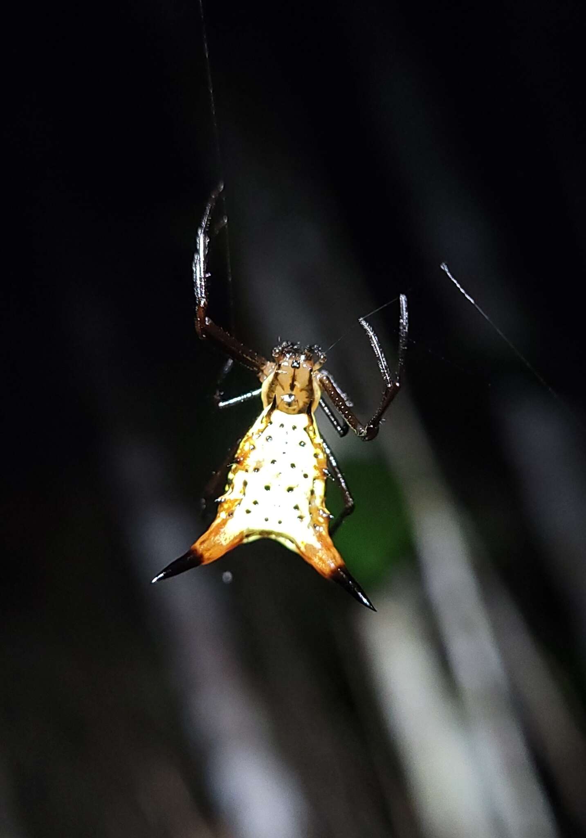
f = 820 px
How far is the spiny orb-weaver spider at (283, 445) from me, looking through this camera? Estimated at 1.2 inches.
